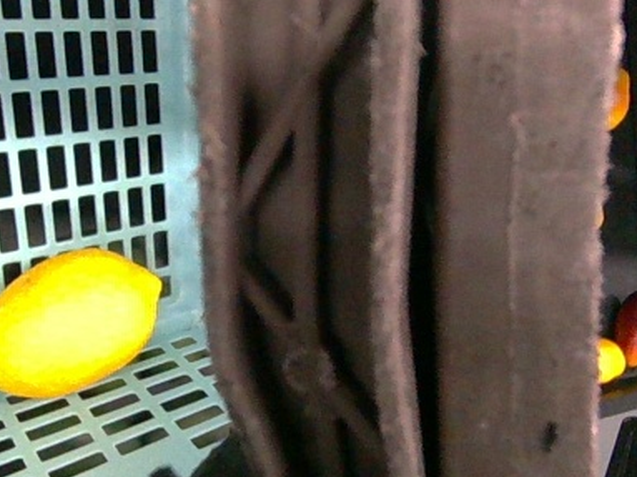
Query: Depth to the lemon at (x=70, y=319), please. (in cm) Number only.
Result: 28.6
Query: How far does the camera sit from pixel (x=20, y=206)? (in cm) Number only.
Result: 31.0
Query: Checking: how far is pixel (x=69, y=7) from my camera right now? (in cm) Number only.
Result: 30.4
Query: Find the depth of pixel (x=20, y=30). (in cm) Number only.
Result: 29.3
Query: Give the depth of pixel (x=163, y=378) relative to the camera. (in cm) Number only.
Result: 31.8
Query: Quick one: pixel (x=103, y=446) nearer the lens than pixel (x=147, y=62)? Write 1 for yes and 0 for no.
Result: 1
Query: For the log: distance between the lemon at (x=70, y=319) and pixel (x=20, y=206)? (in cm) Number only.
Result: 6.5
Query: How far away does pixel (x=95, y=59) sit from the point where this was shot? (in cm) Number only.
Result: 31.8
